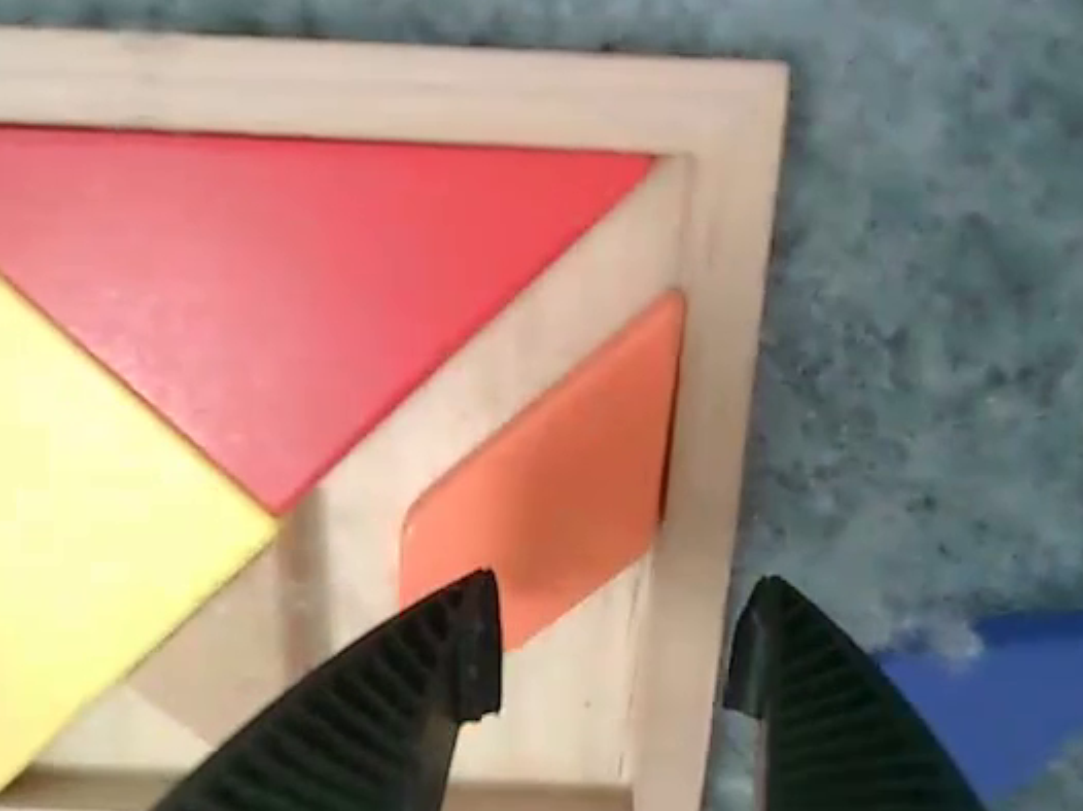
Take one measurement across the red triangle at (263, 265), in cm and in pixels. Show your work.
True span ≈ 4.9 cm
Opposite edges: (254, 494), (269, 138)
Span in pixels = √((269 − 254)² + (494 − 138)²) = 356 px
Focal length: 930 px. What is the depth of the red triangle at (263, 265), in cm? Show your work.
Distance from the camera = focal length × true span / span in pixels = 930 × 4.9 / 356 = 12.8 cm
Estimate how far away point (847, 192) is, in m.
0.123
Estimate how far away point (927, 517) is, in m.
0.138
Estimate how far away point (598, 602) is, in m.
0.143
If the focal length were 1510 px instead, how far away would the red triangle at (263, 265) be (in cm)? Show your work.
Distance from the camera = focal length × true span / span in pixels = 1510 × 4.9 / 356 = 20.8 cm
